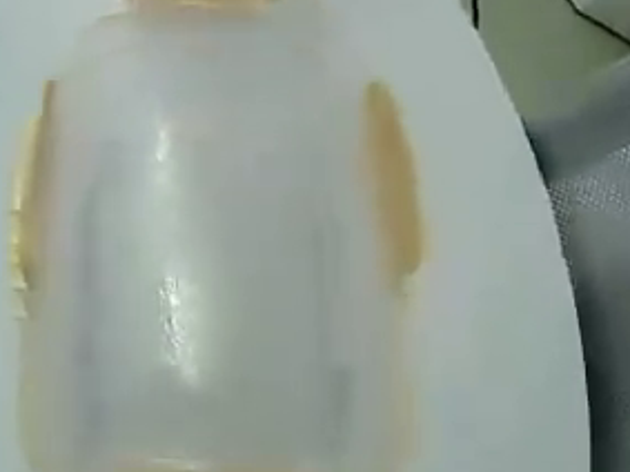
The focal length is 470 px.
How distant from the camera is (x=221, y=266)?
0.202 m

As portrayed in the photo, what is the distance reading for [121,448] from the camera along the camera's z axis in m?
0.164

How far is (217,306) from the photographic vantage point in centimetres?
19.4

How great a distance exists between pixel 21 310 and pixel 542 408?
0.262 meters

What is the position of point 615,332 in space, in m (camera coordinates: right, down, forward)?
(0.194, 0.046, 0.250)

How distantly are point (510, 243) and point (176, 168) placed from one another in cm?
18.0

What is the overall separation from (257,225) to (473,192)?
0.124 meters

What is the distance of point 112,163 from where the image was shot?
0.685ft

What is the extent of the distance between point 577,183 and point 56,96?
0.312 metres

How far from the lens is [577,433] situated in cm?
22.2

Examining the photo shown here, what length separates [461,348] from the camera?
0.218m

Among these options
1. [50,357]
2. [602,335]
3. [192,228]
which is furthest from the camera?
[602,335]

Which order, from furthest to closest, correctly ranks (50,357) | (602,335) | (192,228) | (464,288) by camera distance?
(602,335), (464,288), (192,228), (50,357)

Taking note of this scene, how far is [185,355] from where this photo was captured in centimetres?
18.4

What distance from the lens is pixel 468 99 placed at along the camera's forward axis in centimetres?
28.1

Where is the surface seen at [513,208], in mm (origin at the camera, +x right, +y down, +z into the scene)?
(116, -21, 258)

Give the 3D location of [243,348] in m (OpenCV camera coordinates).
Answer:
(-0.029, 0.047, 0.191)

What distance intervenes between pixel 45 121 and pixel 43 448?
0.163 meters

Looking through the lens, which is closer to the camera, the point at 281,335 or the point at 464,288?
the point at 281,335

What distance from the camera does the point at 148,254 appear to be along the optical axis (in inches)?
7.71

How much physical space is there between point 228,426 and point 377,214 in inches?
4.79

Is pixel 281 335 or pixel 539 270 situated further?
pixel 539 270
